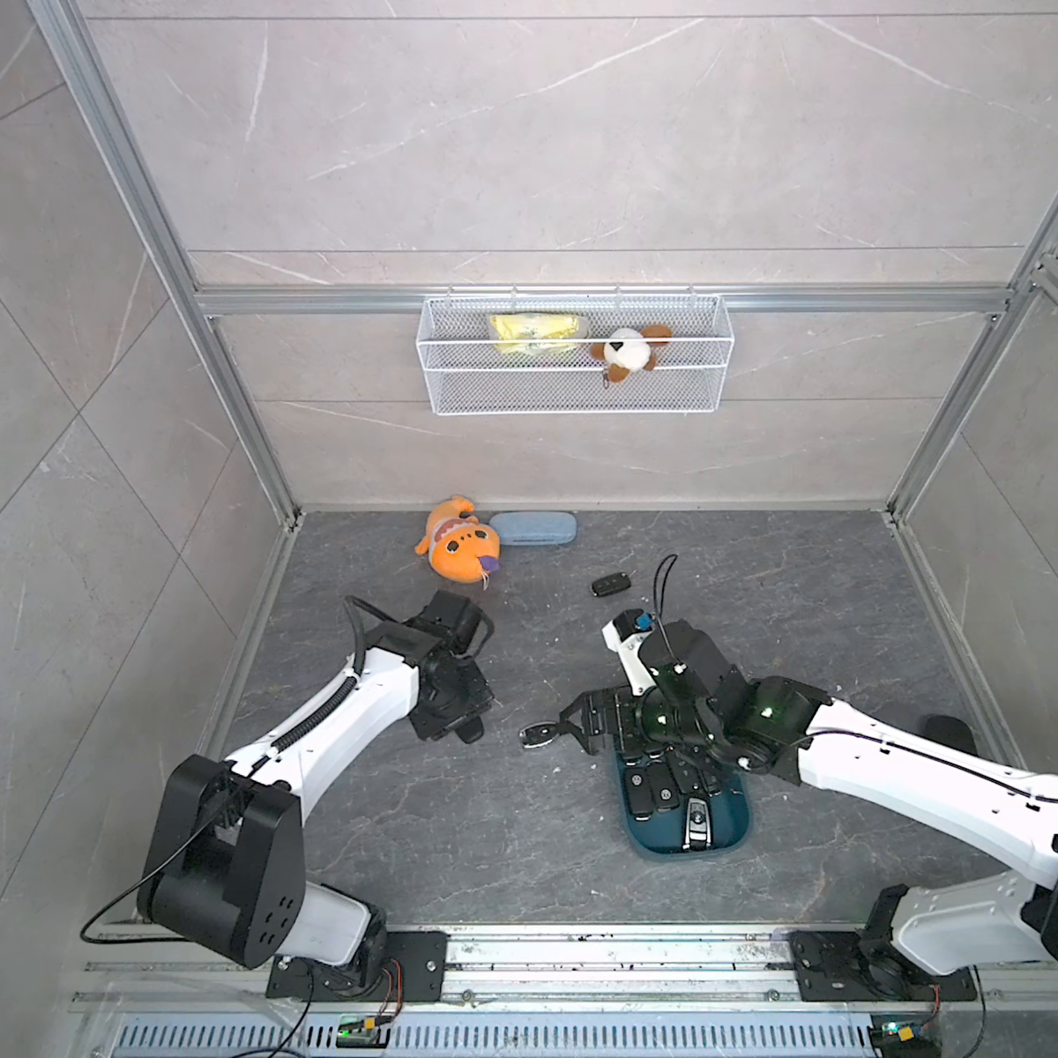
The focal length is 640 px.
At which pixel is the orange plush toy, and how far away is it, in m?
(462, 548), 1.067 m
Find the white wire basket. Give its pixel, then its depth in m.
(473, 364), 0.899 m
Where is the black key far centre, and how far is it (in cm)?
(616, 583), 110.0 cm
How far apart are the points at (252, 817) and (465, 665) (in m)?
0.389
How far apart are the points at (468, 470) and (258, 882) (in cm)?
88.7
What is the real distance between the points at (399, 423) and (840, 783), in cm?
89.9
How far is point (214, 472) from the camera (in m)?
1.053
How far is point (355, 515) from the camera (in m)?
1.224
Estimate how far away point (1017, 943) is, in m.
0.511
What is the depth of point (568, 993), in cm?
74.4
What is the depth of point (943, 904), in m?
0.592
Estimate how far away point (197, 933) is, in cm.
43.4
